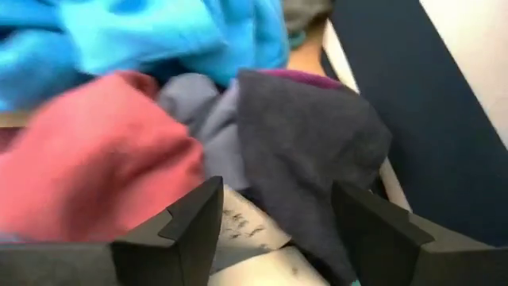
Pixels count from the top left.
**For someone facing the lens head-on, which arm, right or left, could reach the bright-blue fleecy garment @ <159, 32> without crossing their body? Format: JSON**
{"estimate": "right"}

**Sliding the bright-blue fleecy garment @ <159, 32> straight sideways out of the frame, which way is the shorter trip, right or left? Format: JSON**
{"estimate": "left"}

